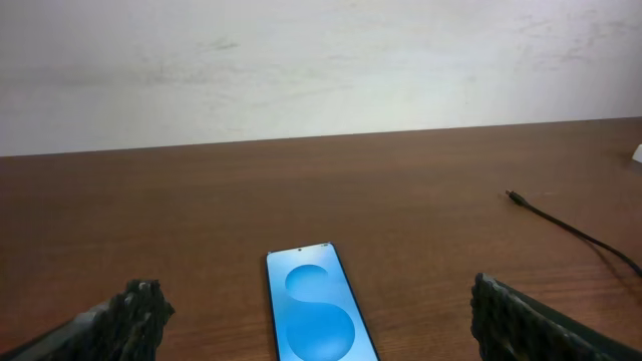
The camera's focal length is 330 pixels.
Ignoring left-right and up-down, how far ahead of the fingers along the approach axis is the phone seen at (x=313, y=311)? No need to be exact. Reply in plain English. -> Estimated 133 millimeters.
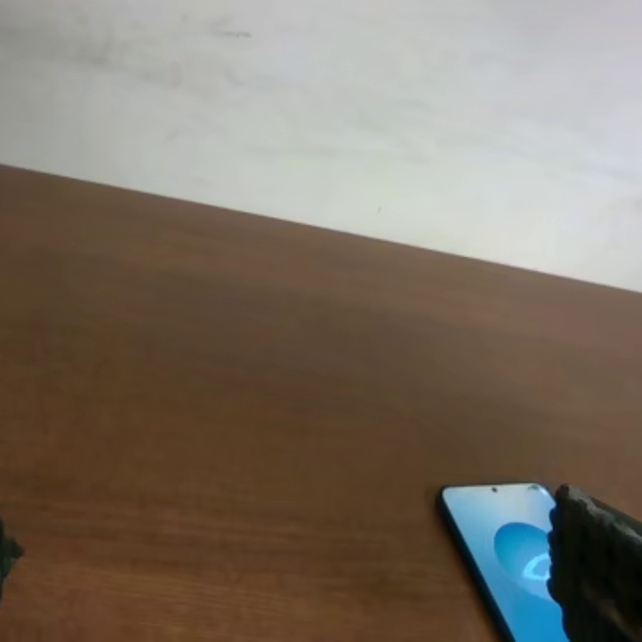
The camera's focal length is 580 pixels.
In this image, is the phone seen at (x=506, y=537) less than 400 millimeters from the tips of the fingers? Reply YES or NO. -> YES.
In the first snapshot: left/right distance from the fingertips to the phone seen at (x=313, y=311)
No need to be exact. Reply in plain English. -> Probably 7 millimeters to the left.
